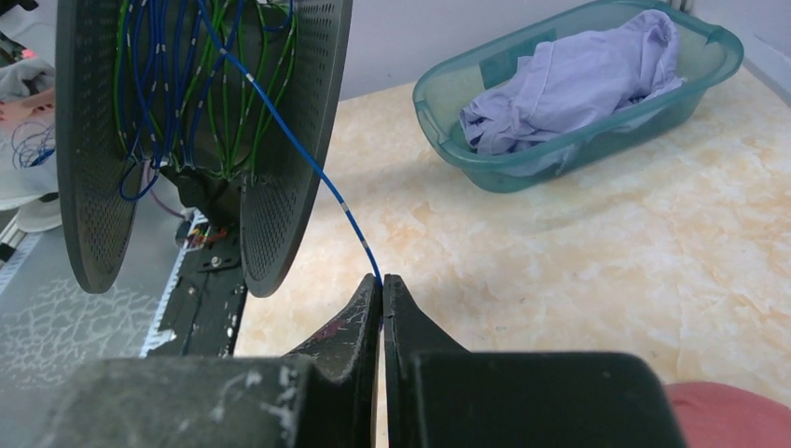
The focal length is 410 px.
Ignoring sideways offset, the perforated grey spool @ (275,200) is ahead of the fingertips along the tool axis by 3.4 cm.
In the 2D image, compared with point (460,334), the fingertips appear higher.
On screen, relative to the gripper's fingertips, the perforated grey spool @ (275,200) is higher.
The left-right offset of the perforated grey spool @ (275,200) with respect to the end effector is 4.5 cm left.
